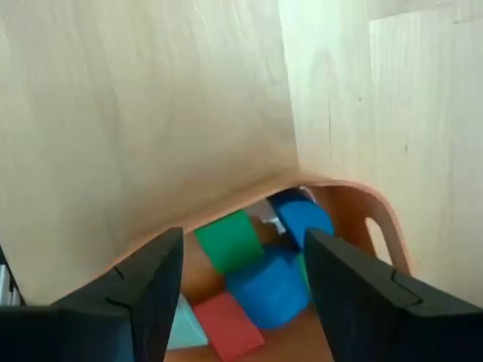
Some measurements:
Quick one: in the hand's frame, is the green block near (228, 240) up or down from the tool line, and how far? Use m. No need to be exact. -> Down 0.04 m.
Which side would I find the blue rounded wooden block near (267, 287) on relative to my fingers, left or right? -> Right.
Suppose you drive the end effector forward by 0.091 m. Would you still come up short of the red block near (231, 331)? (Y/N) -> N.
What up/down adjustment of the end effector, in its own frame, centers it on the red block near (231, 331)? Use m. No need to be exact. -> Down 0.10 m.
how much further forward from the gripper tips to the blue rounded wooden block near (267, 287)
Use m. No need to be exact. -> Approx. 0.04 m.
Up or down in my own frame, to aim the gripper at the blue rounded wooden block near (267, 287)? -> Down.
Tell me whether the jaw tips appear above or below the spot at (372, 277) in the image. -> Above.
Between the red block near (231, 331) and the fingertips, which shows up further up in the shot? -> The fingertips.
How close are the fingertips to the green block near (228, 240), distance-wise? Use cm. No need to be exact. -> Approx. 7 cm.
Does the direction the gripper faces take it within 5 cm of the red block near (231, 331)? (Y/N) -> N.
